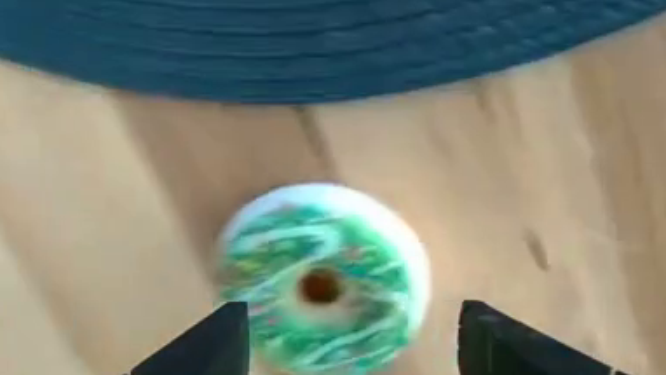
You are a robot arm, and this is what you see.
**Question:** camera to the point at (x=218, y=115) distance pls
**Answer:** 130mm

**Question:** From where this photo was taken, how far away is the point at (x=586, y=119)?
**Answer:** 120mm

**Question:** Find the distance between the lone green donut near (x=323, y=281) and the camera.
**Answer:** 134mm

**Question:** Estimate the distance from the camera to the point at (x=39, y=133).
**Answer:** 138mm

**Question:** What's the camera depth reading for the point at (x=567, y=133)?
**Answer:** 121mm

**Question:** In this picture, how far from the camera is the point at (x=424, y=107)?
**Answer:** 124mm

